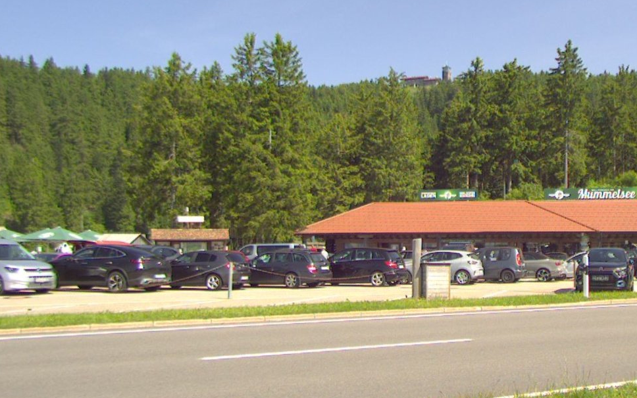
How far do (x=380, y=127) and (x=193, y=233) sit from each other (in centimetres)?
3273

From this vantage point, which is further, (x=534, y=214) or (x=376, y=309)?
(x=534, y=214)

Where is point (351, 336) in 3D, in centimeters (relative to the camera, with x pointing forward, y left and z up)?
(970, -50, -198)

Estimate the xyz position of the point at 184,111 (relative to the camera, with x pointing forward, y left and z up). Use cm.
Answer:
(6441, 1242, 788)

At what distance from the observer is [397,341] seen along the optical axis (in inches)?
357

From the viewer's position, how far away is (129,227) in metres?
50.2

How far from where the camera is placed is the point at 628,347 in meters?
8.36

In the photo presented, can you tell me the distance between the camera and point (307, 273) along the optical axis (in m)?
24.7

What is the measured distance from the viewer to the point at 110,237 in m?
46.2

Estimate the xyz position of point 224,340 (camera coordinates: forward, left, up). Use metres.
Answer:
(9.64, 1.34, -1.98)

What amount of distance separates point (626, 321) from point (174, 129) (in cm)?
5936

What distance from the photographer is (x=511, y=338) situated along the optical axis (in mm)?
9376

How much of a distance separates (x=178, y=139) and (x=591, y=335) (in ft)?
182

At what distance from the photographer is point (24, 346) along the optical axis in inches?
366

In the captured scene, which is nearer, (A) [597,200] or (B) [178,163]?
(A) [597,200]

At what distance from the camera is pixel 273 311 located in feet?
41.5

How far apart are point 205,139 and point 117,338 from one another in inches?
2124

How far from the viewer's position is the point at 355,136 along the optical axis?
3098 inches

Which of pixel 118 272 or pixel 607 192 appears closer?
pixel 118 272

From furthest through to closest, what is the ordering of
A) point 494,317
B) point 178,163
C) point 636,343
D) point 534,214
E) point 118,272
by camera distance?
point 178,163, point 534,214, point 118,272, point 494,317, point 636,343

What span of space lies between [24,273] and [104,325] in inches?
451

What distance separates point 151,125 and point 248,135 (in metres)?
9.60

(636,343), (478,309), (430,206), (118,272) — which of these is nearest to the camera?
(636,343)
